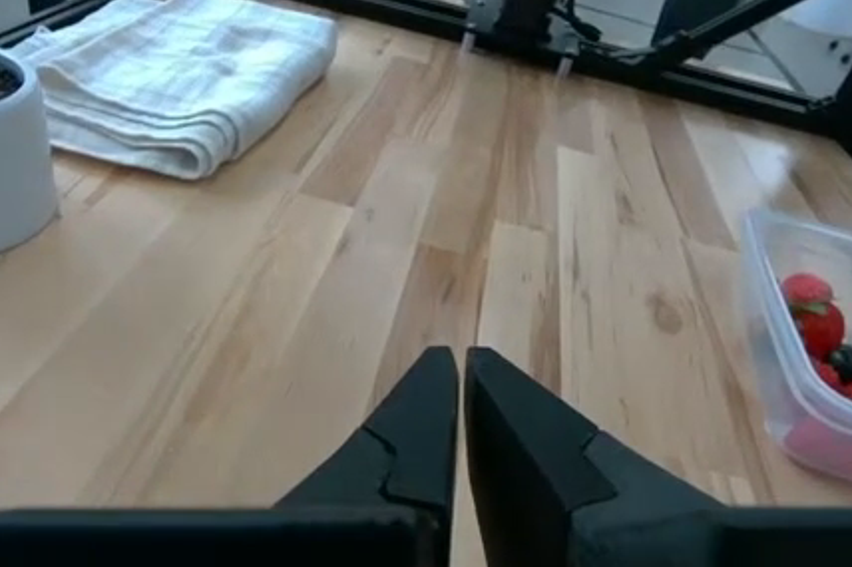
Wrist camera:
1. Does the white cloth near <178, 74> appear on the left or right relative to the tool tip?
Left.
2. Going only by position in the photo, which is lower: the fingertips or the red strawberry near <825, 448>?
The red strawberry near <825, 448>.
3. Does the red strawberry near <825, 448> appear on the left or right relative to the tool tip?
Right.
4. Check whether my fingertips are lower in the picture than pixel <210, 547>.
No.
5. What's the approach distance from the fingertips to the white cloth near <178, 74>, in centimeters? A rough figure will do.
Around 38 centimeters.
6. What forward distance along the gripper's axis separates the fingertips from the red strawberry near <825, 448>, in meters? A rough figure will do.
Around 0.15 meters.
